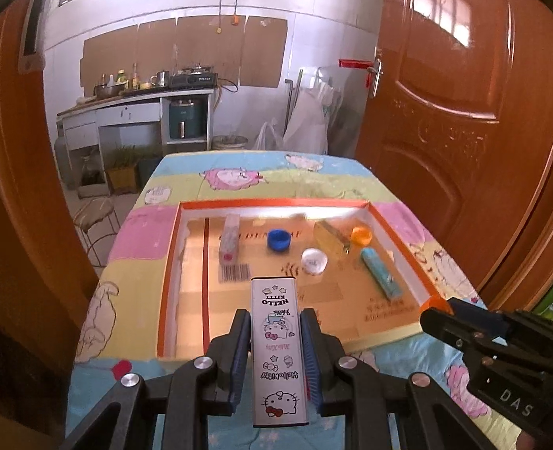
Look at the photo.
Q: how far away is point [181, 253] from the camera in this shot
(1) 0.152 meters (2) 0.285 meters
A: (2) 0.285 meters
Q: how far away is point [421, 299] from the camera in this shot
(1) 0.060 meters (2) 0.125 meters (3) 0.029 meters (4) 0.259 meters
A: (4) 0.259 meters
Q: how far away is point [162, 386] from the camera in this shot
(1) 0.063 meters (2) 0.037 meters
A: (1) 0.063 meters
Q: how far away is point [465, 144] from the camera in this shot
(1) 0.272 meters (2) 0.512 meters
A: (2) 0.512 meters
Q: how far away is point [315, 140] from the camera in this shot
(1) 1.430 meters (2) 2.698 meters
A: (1) 1.430 meters
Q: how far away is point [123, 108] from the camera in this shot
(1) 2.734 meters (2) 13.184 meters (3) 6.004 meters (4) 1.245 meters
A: (4) 1.245 meters
